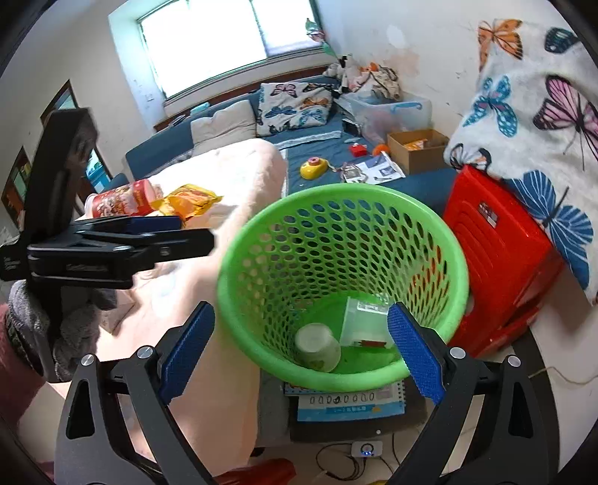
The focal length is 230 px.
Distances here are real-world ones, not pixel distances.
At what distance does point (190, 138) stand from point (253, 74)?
3.456ft

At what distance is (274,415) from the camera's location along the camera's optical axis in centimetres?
30.4

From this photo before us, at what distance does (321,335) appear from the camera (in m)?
0.327

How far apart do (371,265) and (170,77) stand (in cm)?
310.0

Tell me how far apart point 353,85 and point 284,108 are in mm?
565

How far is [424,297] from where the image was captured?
0.890 feet

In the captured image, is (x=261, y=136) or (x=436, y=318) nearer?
(x=436, y=318)

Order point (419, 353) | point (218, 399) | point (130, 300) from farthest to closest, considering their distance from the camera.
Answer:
point (130, 300) > point (218, 399) > point (419, 353)

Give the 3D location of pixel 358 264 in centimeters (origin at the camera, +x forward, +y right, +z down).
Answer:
(40.0, 10.1, 4.2)

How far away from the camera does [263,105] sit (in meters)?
1.622

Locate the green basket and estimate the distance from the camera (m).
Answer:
(239, 299), 0.239 m

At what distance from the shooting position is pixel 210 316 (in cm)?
10.1

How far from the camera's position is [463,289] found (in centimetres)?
17.1

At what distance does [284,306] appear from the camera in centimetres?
36.7

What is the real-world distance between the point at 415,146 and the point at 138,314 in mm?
1104

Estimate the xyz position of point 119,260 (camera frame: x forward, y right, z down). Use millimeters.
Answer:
(89, -91, 10)

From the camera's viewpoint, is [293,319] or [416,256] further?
[293,319]

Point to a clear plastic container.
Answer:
(364, 325)

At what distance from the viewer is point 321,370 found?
0.331m
